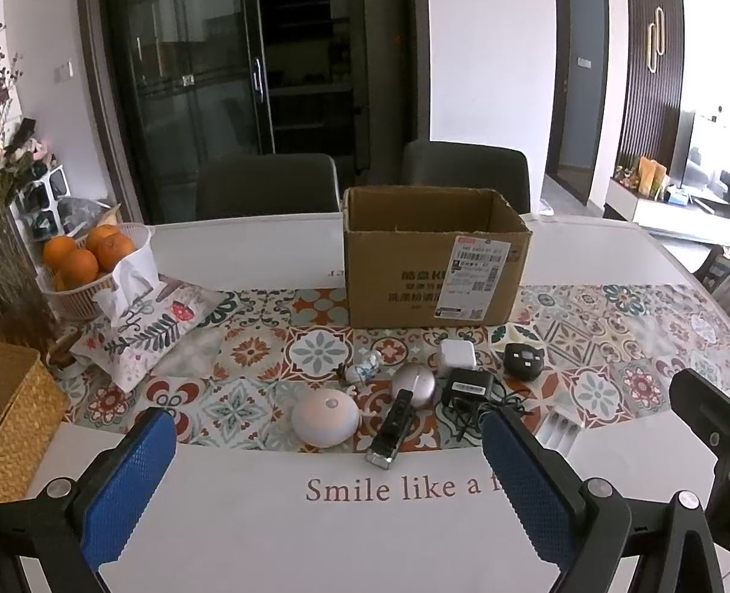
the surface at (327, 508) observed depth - 31 cm
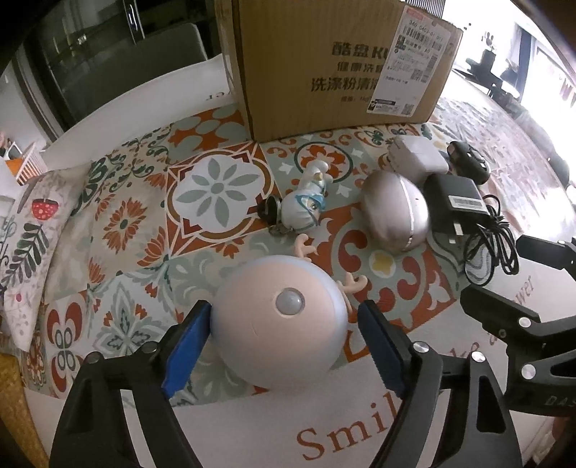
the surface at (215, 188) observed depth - 17 cm
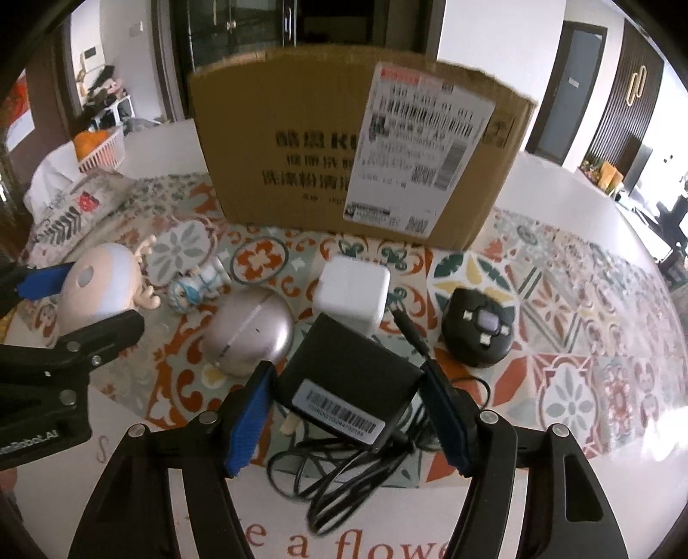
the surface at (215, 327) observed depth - 15 cm
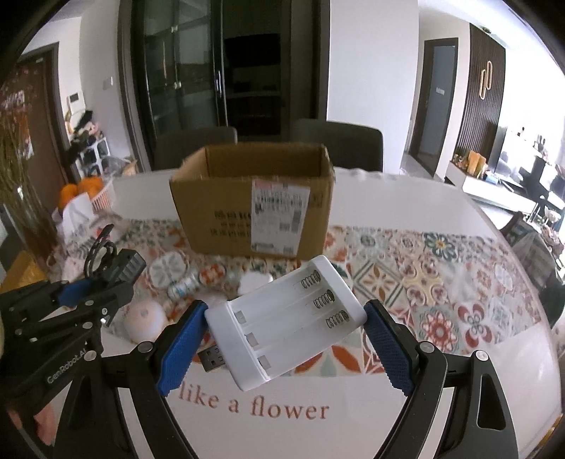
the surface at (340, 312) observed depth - 11 cm
